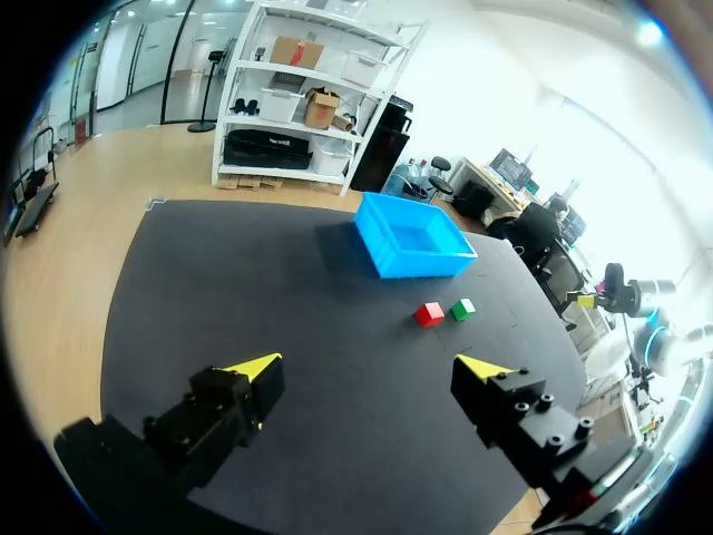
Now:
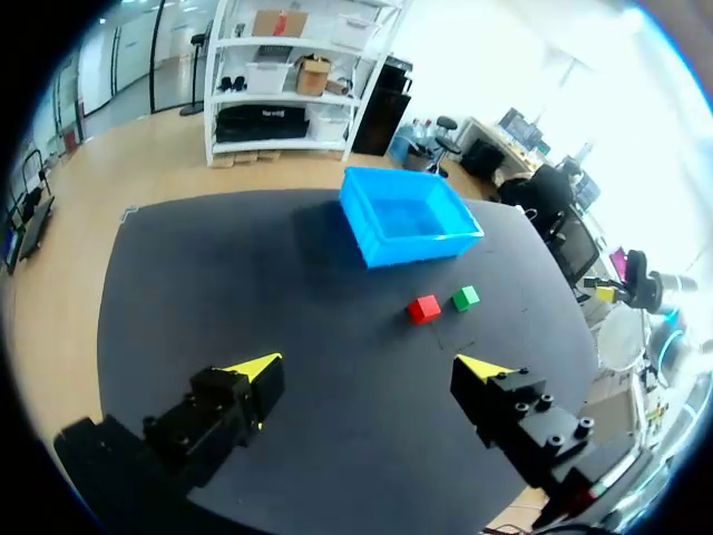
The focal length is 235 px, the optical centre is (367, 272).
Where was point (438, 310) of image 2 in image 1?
[442, 314]
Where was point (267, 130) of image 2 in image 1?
[272, 158]
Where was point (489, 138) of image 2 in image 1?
[480, 179]
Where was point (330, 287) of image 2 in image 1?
[348, 290]
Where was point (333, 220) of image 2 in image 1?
[349, 237]
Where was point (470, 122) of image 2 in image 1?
[463, 163]
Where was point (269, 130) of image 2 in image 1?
[274, 158]
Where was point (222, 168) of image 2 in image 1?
[226, 189]
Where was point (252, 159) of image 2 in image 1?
[255, 185]
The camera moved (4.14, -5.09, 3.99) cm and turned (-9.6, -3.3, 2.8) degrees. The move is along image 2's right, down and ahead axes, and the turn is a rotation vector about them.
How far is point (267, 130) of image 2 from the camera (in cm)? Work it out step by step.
In image 1: (272, 158)
Lens distortion: too large to triangulate
Estimated depth: about 135.8 cm
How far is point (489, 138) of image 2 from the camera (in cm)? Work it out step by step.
In image 1: (480, 179)
Lens distortion: too large to triangulate
Estimated depth: about 230.8 cm
